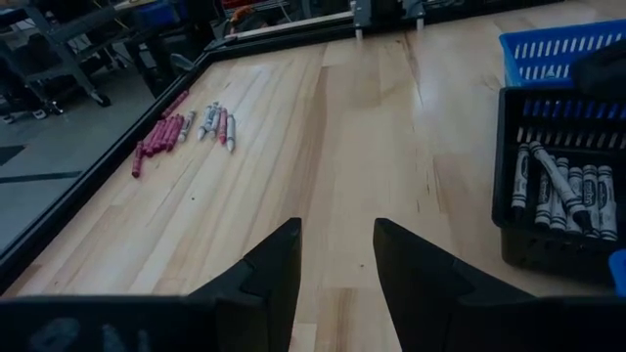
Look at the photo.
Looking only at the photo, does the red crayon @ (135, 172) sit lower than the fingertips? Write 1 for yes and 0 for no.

0

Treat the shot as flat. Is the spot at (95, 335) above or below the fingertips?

below

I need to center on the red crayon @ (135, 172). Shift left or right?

left

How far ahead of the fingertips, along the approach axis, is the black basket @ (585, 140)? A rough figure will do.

16 cm

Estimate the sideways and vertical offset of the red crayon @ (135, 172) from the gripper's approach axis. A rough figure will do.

left by 23 cm, then down by 7 cm

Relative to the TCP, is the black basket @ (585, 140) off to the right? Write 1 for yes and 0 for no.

1

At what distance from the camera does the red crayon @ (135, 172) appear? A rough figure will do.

38 cm

